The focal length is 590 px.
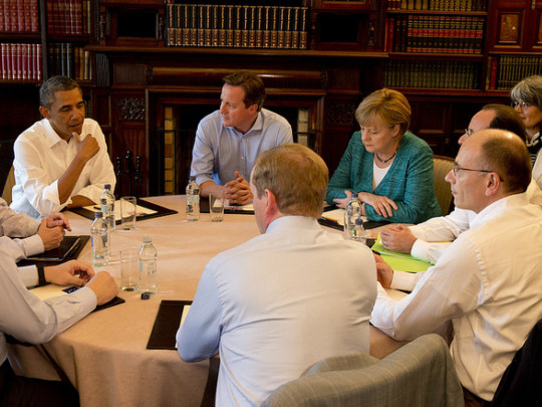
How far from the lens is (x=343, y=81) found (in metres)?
4.87

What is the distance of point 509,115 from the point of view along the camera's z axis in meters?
2.49

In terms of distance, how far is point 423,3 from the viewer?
16.9ft

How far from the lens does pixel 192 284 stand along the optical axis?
184 cm

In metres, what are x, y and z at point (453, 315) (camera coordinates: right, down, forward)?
(0.48, 0.29, 1.58)

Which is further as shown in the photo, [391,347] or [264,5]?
[264,5]

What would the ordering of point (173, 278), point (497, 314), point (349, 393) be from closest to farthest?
point (349, 393)
point (497, 314)
point (173, 278)

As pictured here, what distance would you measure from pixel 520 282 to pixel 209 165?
216cm

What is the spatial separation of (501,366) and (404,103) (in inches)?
61.5

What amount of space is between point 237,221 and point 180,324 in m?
1.13

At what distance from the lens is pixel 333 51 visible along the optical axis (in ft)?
15.5

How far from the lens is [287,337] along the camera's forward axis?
119cm

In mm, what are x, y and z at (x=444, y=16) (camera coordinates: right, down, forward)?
(1479, -1600, 5127)

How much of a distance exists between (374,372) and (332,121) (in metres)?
4.04

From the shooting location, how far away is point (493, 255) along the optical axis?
1529 mm

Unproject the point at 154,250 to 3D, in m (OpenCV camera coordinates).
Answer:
(-0.36, 0.14, 1.78)

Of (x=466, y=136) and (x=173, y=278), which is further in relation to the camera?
(x=466, y=136)

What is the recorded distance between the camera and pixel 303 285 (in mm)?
1214

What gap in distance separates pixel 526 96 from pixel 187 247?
203cm

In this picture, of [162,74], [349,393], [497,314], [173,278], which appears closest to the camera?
[349,393]

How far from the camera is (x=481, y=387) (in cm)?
155

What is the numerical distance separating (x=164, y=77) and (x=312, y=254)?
3.74m

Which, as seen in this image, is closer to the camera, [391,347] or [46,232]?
[391,347]
